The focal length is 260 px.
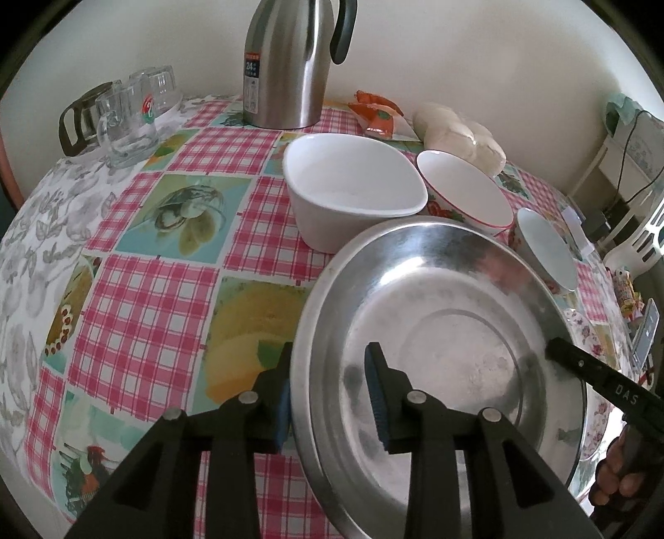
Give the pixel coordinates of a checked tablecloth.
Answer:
(149, 299)

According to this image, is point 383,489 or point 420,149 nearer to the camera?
point 383,489

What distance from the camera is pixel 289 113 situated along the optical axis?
30.1 centimetres

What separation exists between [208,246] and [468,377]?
222mm

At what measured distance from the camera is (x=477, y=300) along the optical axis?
17.6cm

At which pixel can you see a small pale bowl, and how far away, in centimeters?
[544, 248], 23.5 centimeters

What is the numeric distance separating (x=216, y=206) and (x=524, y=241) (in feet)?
0.98

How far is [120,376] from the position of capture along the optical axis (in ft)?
0.41

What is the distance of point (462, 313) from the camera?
0.17m

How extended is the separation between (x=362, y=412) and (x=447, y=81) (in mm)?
595

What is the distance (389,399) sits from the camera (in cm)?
7.9

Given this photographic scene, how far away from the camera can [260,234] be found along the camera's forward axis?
0.684 ft

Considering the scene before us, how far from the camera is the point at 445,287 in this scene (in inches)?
6.91

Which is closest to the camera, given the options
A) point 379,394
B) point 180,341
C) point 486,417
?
point 486,417

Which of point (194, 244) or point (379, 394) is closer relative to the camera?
point (379, 394)

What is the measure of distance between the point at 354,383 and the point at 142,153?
382 millimetres

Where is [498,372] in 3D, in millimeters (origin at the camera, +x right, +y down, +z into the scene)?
(123, 65, 150)

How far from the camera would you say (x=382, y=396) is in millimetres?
82

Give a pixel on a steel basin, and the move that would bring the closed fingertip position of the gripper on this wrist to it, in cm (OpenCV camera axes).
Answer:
[448, 331], offset (8.1, -0.3, 2.9)

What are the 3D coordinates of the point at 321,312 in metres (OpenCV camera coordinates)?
(-0.005, 0.012, 0.114)
